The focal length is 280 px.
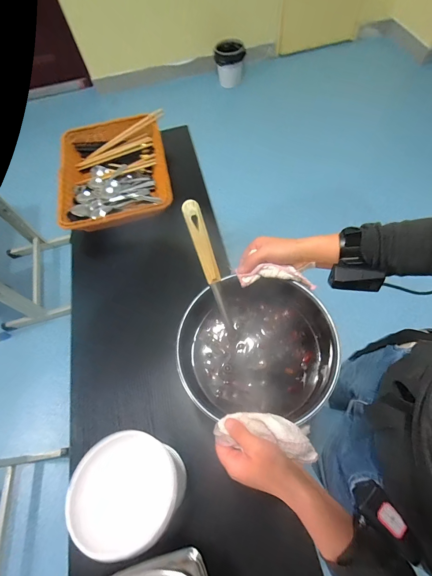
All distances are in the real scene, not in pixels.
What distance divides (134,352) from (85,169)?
0.635 meters

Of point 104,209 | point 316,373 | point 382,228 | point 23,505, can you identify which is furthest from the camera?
point 23,505

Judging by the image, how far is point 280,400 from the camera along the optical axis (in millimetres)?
429

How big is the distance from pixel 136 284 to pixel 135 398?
26.8 cm

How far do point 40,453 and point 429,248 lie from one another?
155.1 cm

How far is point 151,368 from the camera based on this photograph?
2.030 ft

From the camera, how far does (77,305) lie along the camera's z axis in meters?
0.681

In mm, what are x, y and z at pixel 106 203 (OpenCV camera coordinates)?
(-303, -233, 776)

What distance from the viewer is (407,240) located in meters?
0.396

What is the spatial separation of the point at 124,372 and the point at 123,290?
195 mm

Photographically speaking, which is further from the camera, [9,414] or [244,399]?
[9,414]

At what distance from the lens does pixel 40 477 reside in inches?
48.24

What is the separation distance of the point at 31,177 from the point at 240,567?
102.89 inches

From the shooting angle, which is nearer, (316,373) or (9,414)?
(316,373)

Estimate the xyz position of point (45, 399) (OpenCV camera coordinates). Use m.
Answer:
(-0.853, 0.557, 1.404)

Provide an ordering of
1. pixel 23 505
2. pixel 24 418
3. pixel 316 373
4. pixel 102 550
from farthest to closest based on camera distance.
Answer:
pixel 24 418, pixel 23 505, pixel 316 373, pixel 102 550

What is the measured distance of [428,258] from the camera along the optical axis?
39.3 cm

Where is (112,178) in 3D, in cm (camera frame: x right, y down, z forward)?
(-30.6, -32.4, 83.1)

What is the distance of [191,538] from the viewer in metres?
0.491

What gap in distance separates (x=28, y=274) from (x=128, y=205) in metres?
1.470

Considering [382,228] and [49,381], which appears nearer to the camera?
[382,228]

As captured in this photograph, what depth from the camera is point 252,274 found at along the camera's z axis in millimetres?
441

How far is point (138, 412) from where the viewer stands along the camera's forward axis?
576mm
